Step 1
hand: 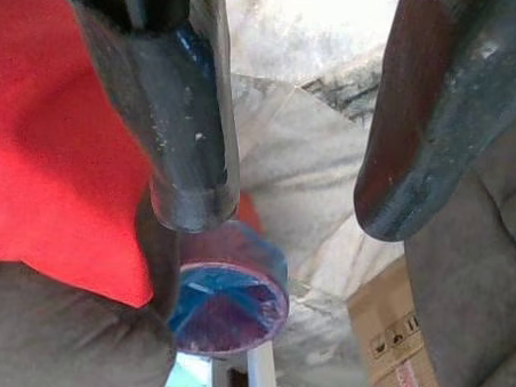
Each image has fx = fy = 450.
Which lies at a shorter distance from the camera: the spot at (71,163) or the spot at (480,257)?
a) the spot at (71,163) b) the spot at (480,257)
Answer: a)
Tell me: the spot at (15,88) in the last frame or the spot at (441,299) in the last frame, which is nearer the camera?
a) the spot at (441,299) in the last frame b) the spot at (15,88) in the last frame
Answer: b)
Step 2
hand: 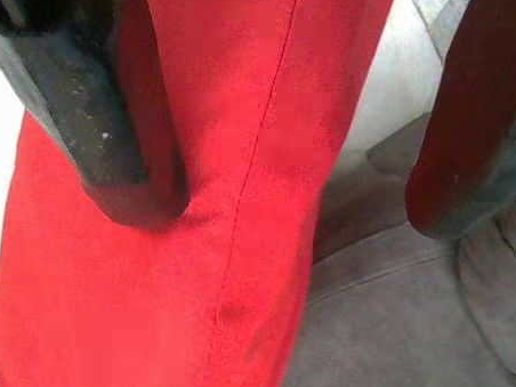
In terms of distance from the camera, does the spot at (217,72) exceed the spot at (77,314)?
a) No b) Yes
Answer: a)
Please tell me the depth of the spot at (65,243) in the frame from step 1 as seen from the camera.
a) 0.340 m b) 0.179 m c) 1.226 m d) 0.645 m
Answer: a)
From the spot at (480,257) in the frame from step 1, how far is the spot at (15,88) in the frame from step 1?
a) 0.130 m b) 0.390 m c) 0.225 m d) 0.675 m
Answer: d)
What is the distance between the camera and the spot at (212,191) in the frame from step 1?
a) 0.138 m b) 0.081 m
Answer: b)
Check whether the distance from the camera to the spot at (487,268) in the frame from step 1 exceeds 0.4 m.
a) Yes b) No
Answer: a)
